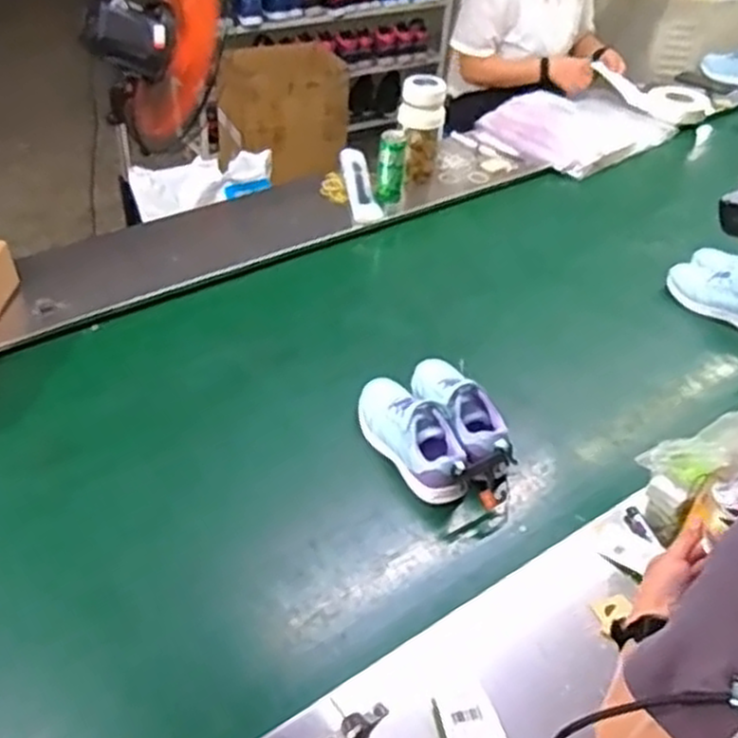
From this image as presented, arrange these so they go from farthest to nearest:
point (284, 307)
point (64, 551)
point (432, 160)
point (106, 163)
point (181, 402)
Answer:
point (106, 163), point (432, 160), point (284, 307), point (181, 402), point (64, 551)

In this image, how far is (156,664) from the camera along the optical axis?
828 millimetres

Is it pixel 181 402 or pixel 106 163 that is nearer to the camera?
pixel 181 402

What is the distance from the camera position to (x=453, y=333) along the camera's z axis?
132.8 centimetres

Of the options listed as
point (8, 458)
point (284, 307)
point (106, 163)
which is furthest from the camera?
point (106, 163)

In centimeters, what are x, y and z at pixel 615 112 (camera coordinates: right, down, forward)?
(62.3, -65.1, 197.4)

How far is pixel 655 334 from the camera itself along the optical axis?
4.562 ft

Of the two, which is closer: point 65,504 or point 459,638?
point 459,638

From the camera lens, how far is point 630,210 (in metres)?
1.66

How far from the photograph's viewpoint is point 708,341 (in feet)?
4.50

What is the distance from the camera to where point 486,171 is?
5.705 ft

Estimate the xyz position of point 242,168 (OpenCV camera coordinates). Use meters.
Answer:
(-0.324, -0.513, 1.932)

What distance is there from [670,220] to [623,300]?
30.4cm

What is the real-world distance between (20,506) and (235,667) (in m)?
0.38

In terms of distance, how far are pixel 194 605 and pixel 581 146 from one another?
1395mm

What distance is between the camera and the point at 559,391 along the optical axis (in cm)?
126.0

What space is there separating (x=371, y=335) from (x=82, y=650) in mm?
699

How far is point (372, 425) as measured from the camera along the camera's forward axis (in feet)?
3.60

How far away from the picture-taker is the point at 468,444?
1.04 metres

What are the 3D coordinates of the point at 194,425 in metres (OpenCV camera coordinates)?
(-0.258, 0.084, 1.108)

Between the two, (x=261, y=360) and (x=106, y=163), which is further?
(x=106, y=163)

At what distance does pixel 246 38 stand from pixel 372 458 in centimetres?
212.8

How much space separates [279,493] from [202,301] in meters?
0.46
